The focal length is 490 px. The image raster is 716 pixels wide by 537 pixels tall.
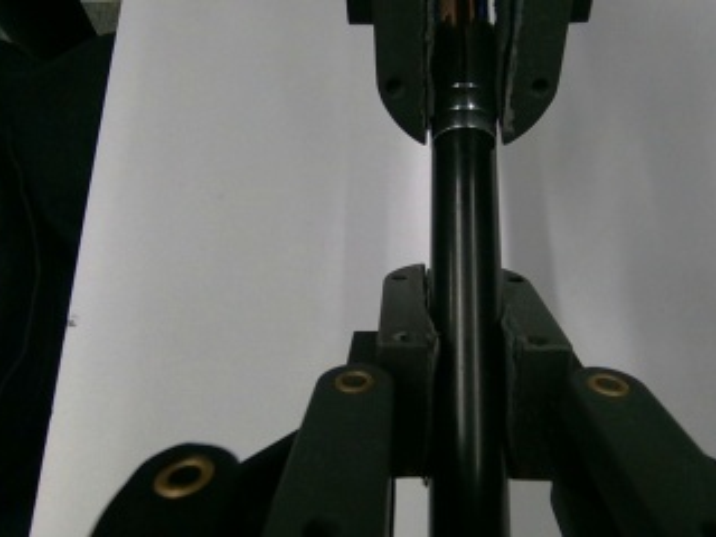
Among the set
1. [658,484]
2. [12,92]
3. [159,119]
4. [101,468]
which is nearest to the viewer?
[658,484]

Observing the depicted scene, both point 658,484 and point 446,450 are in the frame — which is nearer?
point 658,484

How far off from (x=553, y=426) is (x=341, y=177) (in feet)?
0.35

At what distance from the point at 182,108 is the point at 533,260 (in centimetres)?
13.0

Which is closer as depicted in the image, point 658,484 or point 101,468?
point 658,484

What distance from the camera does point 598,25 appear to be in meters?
0.17

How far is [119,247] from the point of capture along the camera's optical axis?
160 mm

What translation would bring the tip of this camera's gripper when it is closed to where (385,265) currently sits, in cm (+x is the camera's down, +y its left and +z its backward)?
(-0.7, 1.1, -3.5)

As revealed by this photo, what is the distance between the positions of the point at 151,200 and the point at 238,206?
0.03 meters

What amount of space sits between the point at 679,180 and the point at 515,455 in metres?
0.12

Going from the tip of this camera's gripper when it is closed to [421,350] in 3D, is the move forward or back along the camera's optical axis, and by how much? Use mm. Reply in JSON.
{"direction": "back", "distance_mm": 38}

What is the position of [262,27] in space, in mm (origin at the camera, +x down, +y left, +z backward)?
(-89, 35, -183)

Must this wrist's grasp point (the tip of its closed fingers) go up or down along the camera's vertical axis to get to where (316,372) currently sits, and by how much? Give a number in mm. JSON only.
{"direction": "down", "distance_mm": 23}

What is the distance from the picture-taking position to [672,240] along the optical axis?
13.7 cm

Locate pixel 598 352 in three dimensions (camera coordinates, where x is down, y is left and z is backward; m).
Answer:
(0.023, -0.067, -0.130)

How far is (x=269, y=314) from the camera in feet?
0.48

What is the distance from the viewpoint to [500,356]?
0.08 meters

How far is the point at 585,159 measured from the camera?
0.15m

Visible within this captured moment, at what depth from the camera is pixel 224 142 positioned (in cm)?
16.9

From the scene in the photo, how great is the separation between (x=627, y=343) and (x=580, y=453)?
0.275 ft

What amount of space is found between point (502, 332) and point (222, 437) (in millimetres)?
91

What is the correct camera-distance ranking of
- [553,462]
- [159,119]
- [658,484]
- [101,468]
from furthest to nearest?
[159,119]
[101,468]
[553,462]
[658,484]

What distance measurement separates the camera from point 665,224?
0.455 ft

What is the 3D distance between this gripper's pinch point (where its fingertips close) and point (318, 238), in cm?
5.4

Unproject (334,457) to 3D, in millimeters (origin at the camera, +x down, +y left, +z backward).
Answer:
(22, 3, -56)

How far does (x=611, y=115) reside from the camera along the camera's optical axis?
0.502 feet
